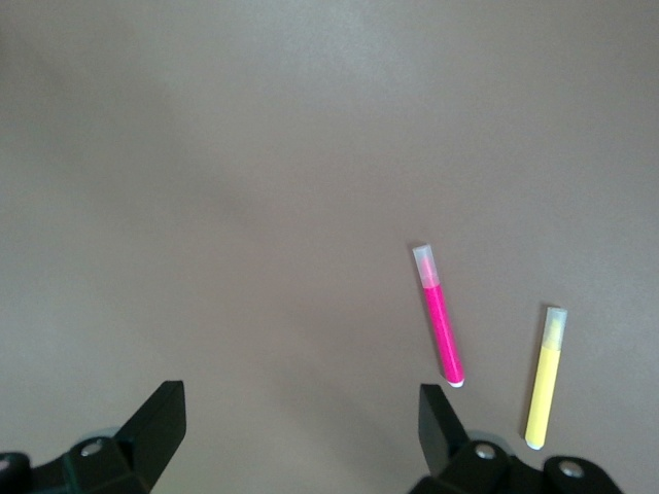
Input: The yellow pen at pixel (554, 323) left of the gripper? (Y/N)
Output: N
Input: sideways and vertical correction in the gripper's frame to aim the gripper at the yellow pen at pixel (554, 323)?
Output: right 20.6 cm / down 2.7 cm
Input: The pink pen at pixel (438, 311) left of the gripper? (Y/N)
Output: N
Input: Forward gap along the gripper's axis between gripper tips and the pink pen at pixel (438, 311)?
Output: ~18.6 cm
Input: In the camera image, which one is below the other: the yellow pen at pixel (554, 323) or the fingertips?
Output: the fingertips
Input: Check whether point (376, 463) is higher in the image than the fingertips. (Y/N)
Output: N
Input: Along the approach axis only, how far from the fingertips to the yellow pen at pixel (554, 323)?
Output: ~17.7 cm
